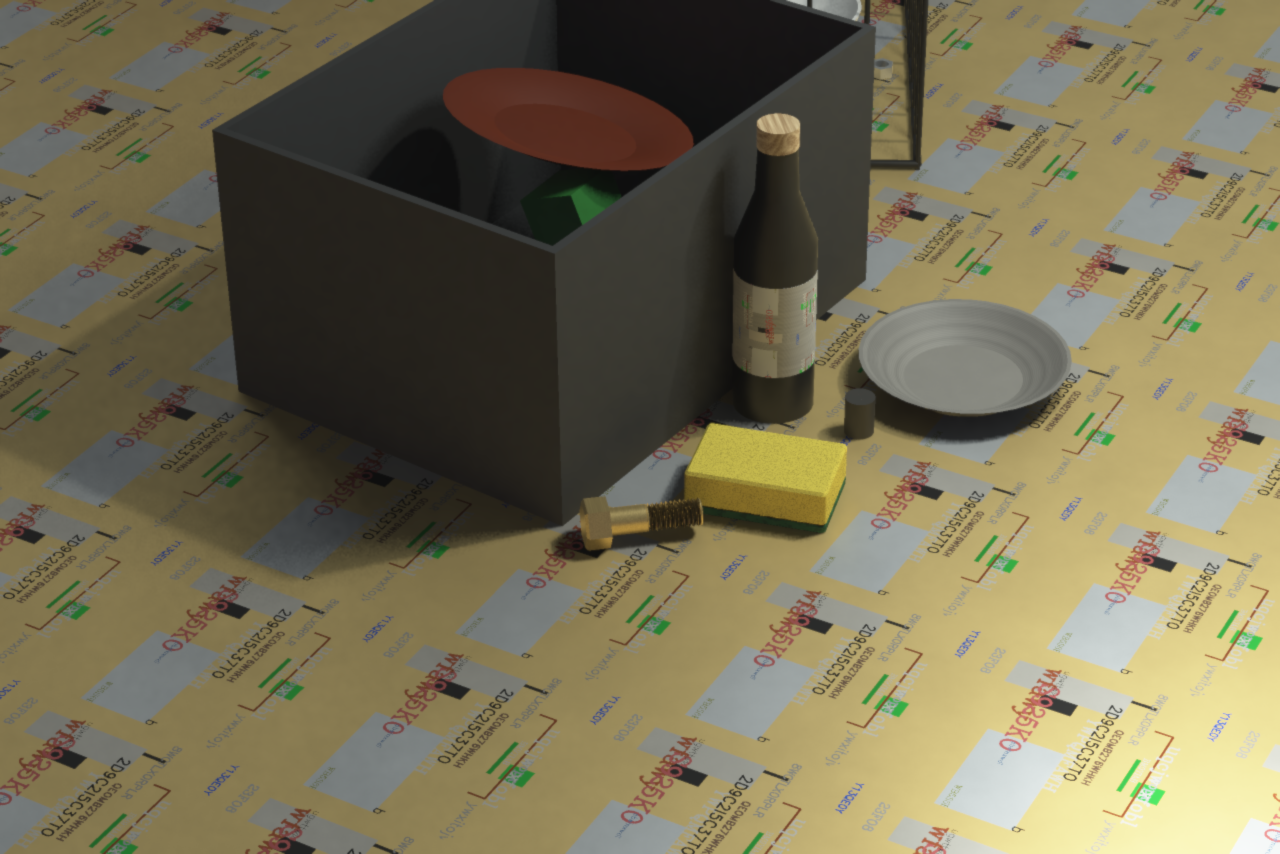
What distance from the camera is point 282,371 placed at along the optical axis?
217.0cm

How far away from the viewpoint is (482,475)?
2092mm

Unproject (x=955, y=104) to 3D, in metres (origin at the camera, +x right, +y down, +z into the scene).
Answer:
(0.273, -0.279, 2.577)

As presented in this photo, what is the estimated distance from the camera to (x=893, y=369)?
2.21 m

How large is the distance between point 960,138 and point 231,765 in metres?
0.96

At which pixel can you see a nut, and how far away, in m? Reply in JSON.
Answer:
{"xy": [883, 69], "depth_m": 2.612}

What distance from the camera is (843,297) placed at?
2314 mm

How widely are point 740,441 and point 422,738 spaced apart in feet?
1.15

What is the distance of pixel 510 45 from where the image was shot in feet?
7.71

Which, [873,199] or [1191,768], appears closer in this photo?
[1191,768]

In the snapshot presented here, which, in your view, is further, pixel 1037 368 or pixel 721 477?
pixel 1037 368

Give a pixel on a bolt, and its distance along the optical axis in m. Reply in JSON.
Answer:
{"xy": [633, 519], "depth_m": 2.037}

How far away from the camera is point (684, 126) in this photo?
225.3 cm

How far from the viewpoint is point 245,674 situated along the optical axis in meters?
1.93

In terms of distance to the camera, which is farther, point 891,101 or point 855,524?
point 891,101

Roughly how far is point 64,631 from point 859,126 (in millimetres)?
709

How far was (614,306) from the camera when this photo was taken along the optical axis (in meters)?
2.03

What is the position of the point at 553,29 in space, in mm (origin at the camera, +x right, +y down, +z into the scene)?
(-70, -319, 2391)

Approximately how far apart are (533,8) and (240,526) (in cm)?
53.0
